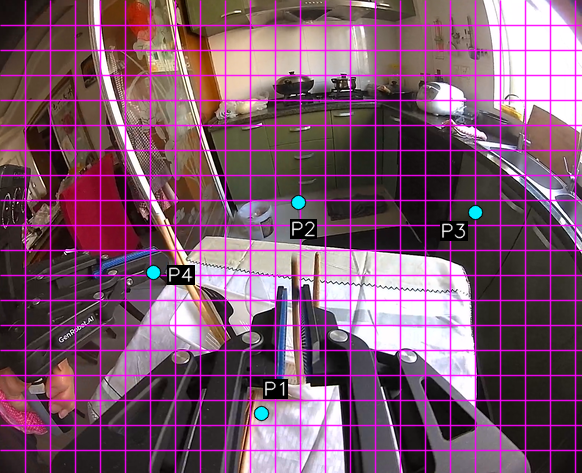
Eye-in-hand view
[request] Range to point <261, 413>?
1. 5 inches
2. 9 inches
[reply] 2. 9 inches
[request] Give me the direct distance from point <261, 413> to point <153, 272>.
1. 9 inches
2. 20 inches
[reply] 1. 9 inches
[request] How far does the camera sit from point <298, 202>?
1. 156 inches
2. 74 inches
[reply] 2. 74 inches
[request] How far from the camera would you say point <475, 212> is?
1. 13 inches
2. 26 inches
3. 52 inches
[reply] 2. 26 inches
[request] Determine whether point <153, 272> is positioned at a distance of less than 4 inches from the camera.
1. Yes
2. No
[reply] 2. No
